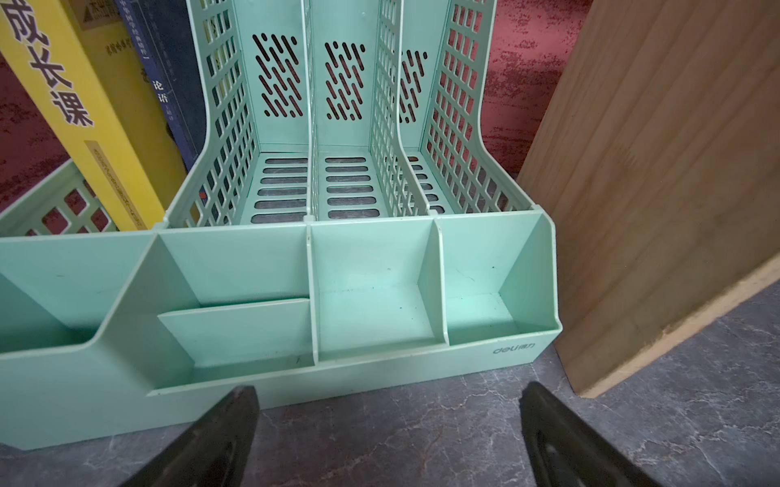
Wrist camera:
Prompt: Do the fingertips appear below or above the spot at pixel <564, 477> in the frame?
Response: above

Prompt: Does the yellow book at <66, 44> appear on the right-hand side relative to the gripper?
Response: no

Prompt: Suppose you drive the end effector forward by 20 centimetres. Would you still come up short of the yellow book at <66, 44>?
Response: no

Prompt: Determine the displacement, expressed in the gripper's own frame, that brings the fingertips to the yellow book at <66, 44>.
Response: 17.3 centimetres left; 11.0 centimetres up; 11.3 centimetres forward

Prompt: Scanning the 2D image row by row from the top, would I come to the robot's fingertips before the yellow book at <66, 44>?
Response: no

